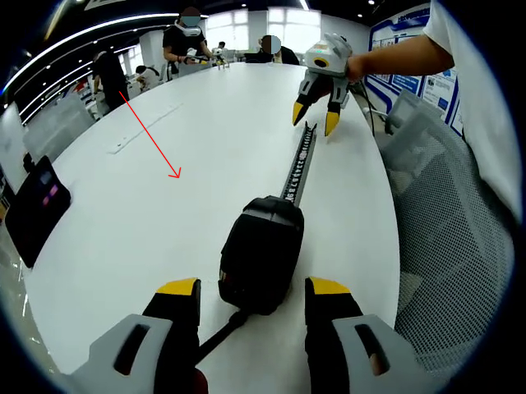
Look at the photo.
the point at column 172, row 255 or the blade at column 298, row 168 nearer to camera The point at column 172, row 255.
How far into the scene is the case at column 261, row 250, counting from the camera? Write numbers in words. Nine centimetres.
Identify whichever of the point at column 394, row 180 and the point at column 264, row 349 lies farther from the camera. The point at column 394, row 180.
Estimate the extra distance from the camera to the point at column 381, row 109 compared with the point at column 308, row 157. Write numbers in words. One hundred ninety-three centimetres.
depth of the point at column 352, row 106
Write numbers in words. Fifty-one centimetres.
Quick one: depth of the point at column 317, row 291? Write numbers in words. Nine centimetres.
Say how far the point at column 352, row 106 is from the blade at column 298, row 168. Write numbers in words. Fifty centimetres.
